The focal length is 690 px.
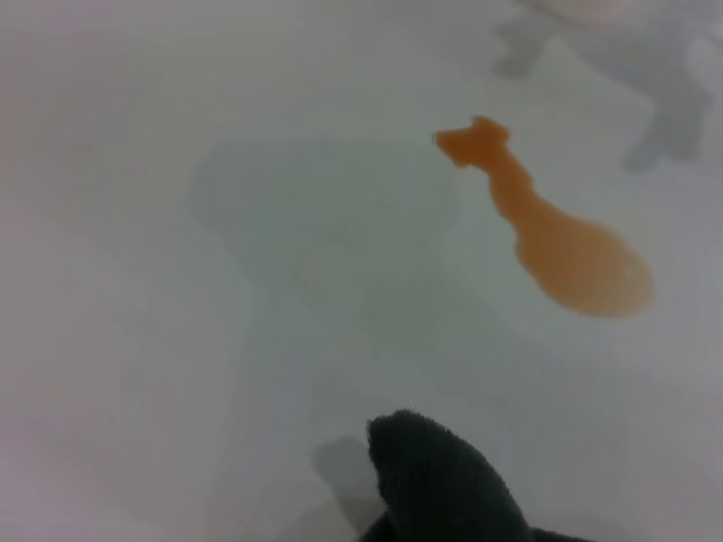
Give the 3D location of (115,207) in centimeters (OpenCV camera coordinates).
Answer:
(-8.5, -2.4, 24.7)

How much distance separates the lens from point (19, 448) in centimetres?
19.9

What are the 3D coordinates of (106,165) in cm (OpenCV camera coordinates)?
(-9.1, -4.0, 25.5)

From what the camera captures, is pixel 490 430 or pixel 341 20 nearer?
pixel 490 430

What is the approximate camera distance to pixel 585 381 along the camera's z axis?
0.242 meters

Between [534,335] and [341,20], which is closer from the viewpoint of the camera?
[534,335]

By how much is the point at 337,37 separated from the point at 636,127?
0.142 m

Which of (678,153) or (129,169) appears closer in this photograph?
(129,169)

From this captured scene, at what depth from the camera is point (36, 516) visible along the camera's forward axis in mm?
190

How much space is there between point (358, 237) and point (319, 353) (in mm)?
51

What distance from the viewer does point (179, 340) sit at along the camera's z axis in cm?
22.4

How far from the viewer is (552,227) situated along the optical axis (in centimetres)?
27.6

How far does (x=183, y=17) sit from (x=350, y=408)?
0.190 meters

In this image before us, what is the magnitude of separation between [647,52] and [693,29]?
0.040m

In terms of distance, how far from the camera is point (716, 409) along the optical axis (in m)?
0.244

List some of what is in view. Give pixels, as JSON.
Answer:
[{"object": "rag", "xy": [440, 487]}]

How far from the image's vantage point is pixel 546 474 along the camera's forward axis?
0.221m

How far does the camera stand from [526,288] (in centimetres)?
25.8
